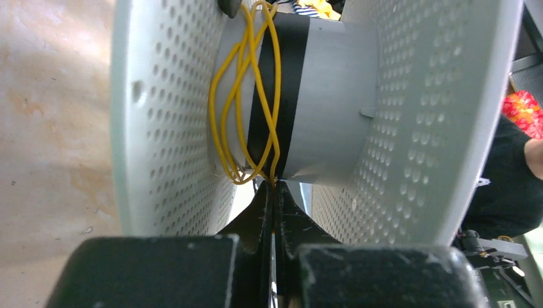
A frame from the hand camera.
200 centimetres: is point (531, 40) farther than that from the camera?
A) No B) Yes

B

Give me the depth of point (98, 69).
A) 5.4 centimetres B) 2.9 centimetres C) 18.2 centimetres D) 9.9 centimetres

C

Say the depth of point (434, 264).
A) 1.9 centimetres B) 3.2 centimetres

B

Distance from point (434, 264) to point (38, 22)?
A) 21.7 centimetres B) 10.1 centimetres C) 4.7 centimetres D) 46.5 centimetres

A

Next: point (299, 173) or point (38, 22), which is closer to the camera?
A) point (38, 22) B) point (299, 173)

B

